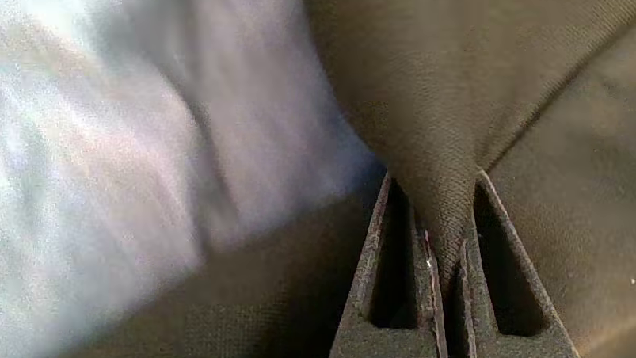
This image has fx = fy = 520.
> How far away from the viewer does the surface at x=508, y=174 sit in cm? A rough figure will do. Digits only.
14
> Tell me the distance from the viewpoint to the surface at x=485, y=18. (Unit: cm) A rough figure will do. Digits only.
15
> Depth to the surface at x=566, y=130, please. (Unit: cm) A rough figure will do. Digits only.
15
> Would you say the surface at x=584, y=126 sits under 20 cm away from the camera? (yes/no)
Yes
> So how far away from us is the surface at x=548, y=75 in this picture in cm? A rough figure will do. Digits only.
15
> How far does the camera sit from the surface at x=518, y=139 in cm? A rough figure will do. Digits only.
15
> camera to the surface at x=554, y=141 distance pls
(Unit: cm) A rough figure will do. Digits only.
15
